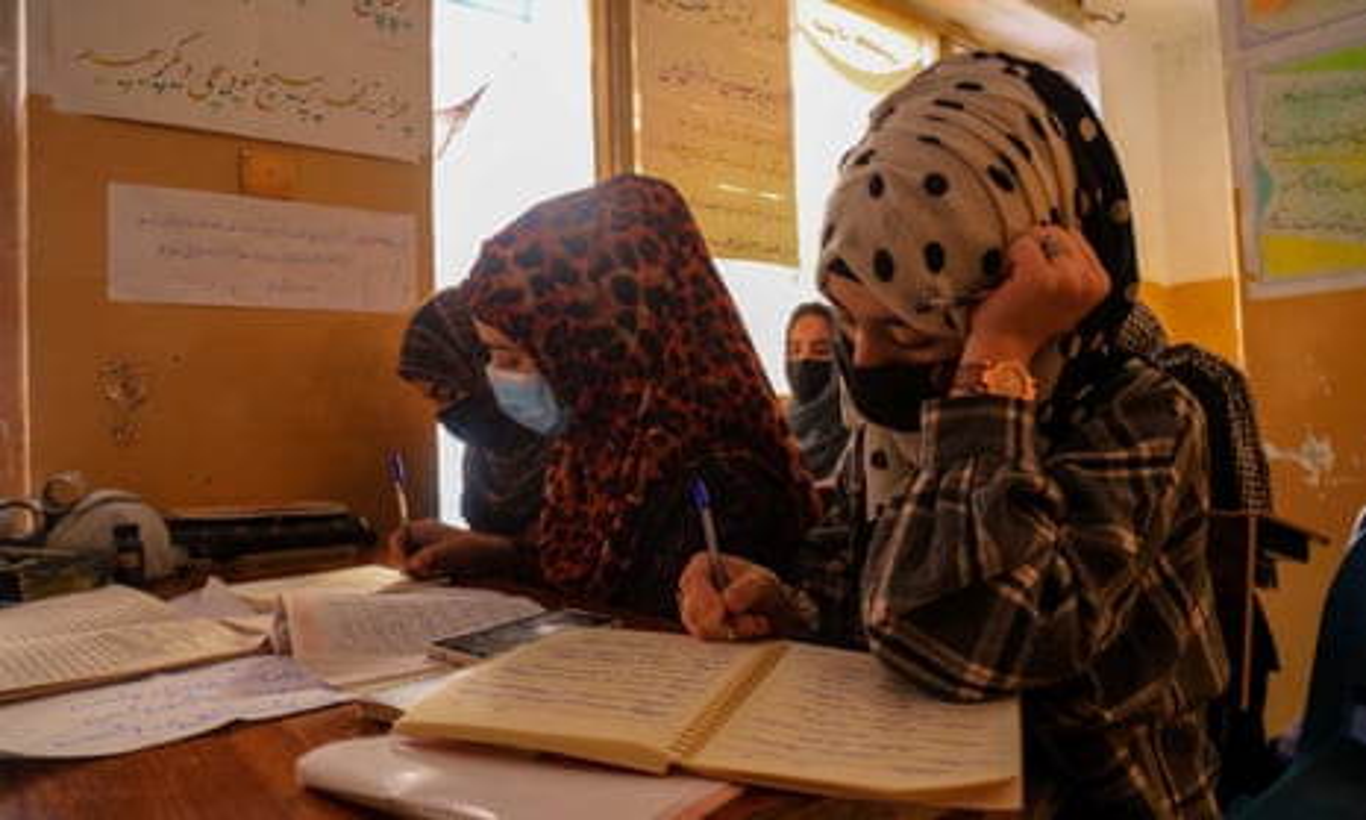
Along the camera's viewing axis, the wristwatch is 82.5 cm out.
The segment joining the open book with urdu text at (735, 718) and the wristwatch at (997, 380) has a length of 30.7 cm.
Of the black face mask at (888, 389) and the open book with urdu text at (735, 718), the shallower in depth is the open book with urdu text.
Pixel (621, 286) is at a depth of 133.1 cm.
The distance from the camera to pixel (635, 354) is 130.6 cm.
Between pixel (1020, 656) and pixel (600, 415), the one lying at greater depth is pixel (600, 415).
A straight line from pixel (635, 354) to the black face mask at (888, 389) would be 43.8 cm long.
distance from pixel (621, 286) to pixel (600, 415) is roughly 15.3 cm
